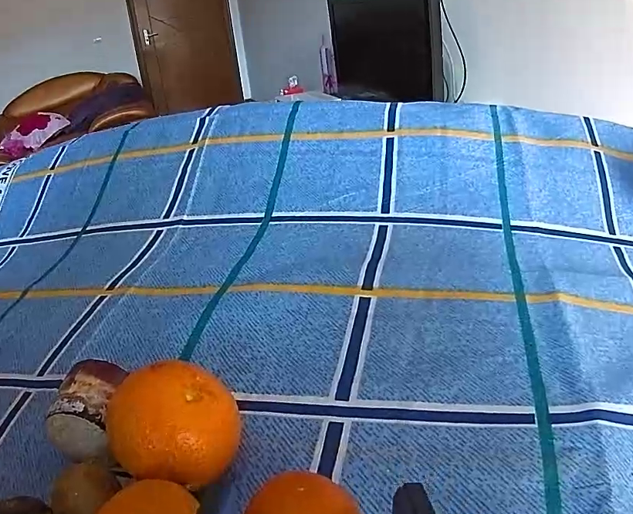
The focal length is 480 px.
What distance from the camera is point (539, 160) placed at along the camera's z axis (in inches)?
12.14

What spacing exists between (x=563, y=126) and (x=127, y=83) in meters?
3.640

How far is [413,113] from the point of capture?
34.6 centimetres

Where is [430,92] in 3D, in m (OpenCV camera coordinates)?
(0.366, -0.560, 1.479)

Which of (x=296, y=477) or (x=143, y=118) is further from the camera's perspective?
(x=143, y=118)

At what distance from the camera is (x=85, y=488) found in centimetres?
12.9

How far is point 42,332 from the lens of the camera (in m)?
0.244

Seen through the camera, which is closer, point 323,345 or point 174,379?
point 174,379

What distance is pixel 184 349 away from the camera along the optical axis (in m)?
0.214

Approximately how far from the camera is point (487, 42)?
1.355m

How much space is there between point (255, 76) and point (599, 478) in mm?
4313

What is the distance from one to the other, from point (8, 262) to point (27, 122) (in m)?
3.377

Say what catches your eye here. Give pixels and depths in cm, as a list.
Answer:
- kiwi (83, 495): 12.6 cm

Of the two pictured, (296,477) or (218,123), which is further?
(218,123)

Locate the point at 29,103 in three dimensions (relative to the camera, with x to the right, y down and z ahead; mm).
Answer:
(-2187, -1351, 3117)

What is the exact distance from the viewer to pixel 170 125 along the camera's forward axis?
0.393 m

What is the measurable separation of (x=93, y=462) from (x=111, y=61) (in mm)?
4310

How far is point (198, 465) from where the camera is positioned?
133 mm
